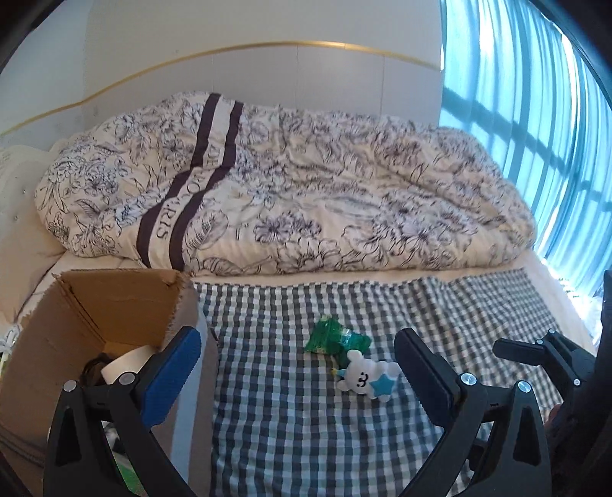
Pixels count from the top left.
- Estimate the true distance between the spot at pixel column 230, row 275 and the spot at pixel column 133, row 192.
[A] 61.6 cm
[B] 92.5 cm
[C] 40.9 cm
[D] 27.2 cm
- C
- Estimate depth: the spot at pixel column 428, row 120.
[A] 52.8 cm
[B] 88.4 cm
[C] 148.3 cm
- B
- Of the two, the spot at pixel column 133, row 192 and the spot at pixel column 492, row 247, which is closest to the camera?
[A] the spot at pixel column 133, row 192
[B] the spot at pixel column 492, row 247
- B
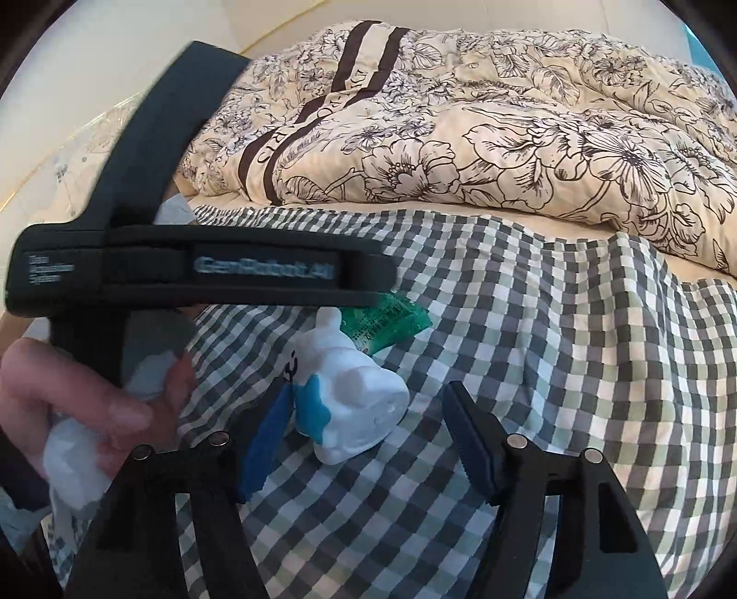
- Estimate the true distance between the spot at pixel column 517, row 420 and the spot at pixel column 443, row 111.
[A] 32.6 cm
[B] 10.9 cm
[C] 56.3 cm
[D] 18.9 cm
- A
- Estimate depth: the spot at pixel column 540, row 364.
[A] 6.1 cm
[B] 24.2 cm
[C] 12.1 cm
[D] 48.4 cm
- C
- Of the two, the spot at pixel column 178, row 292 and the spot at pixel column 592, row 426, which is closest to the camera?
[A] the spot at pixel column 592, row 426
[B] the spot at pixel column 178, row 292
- B
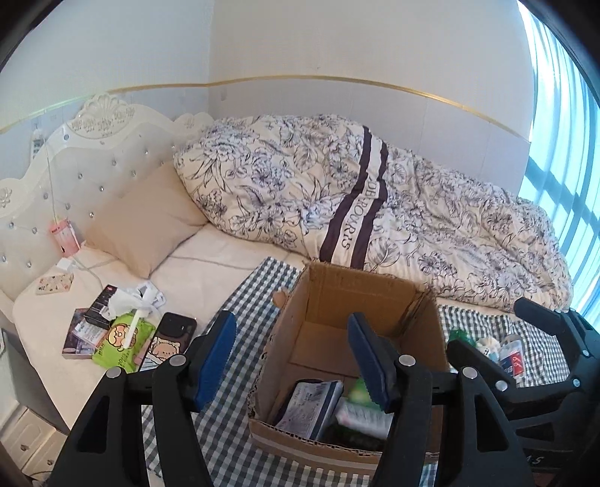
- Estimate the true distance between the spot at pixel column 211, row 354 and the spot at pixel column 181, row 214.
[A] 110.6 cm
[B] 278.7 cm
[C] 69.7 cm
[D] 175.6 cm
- C
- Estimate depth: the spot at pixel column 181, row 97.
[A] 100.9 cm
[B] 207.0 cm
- A
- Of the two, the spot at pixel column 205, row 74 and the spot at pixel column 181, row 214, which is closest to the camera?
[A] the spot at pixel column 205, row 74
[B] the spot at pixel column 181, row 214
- B
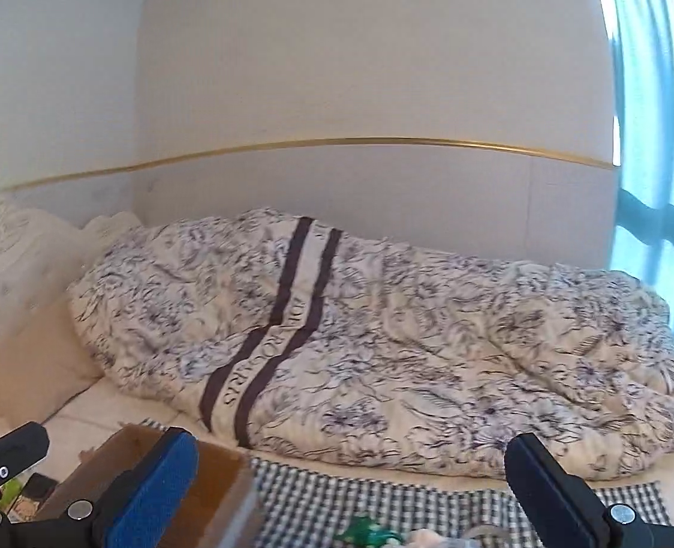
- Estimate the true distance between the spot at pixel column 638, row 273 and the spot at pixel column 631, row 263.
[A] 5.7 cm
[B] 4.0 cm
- A
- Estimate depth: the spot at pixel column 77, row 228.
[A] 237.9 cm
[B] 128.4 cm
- B
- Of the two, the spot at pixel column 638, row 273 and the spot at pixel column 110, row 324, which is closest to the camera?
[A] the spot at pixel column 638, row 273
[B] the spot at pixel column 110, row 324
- B
